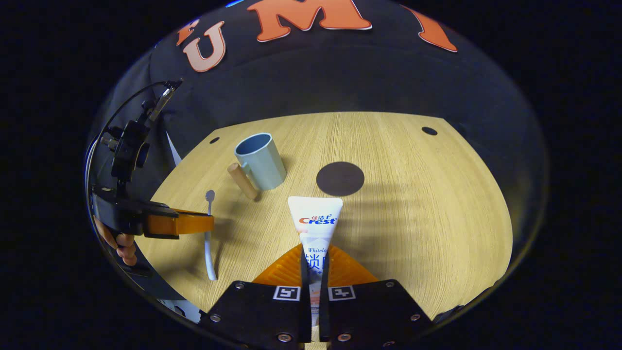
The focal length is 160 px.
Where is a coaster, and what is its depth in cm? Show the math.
Position in the image: (340, 179)
Endpoints: (316, 179), (364, 179)
Span in pixels = 364 − 316 = 48 px
True span ≈ 9.0 cm
Distance from the camera = focal length × true span ÷ span in pixels = 160 × 9.0 ÷ 48 = 30.0 cm
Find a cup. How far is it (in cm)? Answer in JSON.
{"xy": [261, 161], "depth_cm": 24.6}
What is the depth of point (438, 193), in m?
0.213
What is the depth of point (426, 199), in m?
0.212
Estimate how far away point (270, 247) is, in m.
0.207
